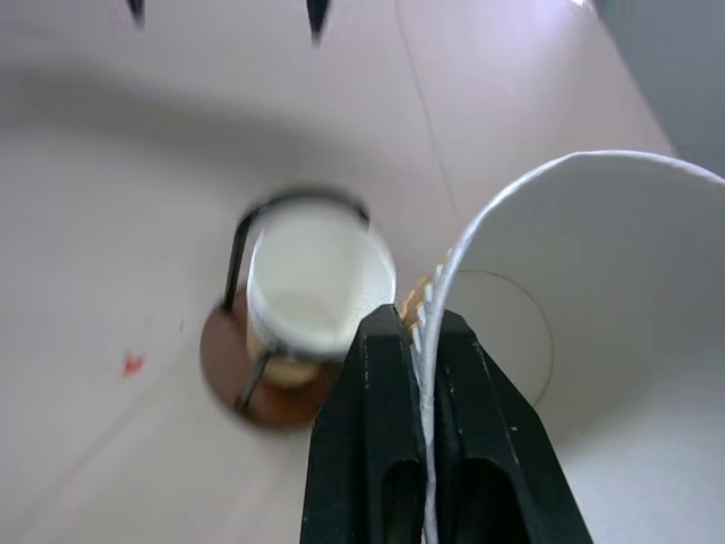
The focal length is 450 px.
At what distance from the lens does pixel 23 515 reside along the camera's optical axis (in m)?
0.233

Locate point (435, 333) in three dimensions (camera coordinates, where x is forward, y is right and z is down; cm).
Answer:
(6.8, 1.2, 0.9)

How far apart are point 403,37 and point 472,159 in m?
0.191

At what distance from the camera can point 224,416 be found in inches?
11.29

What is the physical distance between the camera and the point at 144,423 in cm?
27.0

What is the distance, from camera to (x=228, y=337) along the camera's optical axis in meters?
0.301

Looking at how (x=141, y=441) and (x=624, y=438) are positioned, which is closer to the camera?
(x=624, y=438)

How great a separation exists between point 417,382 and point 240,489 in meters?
0.250

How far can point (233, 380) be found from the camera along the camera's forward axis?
0.290 meters

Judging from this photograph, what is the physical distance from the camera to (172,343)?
11.64 inches

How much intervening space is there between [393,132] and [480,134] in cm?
11.8

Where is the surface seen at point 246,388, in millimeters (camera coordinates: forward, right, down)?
(282, -69, 73)

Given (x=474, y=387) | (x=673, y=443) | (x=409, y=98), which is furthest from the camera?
(x=409, y=98)

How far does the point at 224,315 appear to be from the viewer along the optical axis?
1.009ft

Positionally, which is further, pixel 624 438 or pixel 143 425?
pixel 143 425

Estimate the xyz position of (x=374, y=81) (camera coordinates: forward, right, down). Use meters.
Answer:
(0.497, 0.020, -0.212)

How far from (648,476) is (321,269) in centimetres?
17.4

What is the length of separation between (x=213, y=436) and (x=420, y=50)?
0.500 meters

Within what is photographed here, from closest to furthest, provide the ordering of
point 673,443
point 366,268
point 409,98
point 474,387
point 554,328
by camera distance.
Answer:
point 474,387 → point 673,443 → point 554,328 → point 366,268 → point 409,98

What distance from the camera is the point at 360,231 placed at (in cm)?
24.5

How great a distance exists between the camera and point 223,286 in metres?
0.326

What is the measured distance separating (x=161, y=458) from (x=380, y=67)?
0.449 m

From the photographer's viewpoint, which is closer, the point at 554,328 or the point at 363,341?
the point at 363,341
